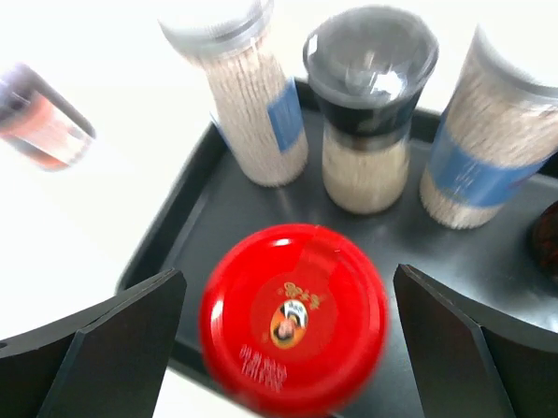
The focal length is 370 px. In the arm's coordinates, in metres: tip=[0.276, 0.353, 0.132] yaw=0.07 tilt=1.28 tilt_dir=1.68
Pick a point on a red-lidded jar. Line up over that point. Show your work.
Red-lidded jar: at (293, 312)
Spot straight below the gripper: (288, 275)
Error right in the image ≈ 0.006 m
Error up in the image ≈ -0.019 m
Image right, in the arm's axes = (cos(yaw), sin(yaw)) = (cos(0.07), sin(0.07)) = (0.998, 0.070)
Image up, in the arm's axes = (-sin(yaw), cos(yaw)) = (-0.070, 0.998)
Move = error right × image right + error up × image up = 0.006 × (0.998, 0.070) + (-0.019) × (-0.070, 0.998) = (0.007, -0.019) m
New position = tip + move = (0.276, 0.353) + (0.007, -0.019) = (0.283, 0.334) m
Length of the move = √(0.007² + (-0.019)²) = 0.02025 m
Lined up before the move (within 0.02 m)? 0.02025 ≥ 0.02, so no
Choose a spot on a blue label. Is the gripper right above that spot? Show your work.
Blue label: at (474, 182)
Spot straight below the gripper: (288, 275)
Error right in the image ≈ 0.095 m
Error up in the image ≈ 0.059 m
Image right, in the arm's axes = (cos(yaw), sin(yaw)) = (cos(0.07), sin(0.07)) = (0.998, 0.070)
Image up, in the arm's axes = (-sin(yaw), cos(yaw)) = (-0.070, 0.998)
Move = error right × image right + error up × image up = 0.095 × (0.998, 0.070) + 0.059 × (-0.070, 0.998) = (0.091, 0.066) m
New position = tip + move = (0.276, 0.353) + (0.091, 0.066) = (0.367, 0.419) m
Length of the move = √(0.091² + 0.066²) = 0.112 m
Lined up (within 0.02 m)? 0.112 ≥ 0.02, so no
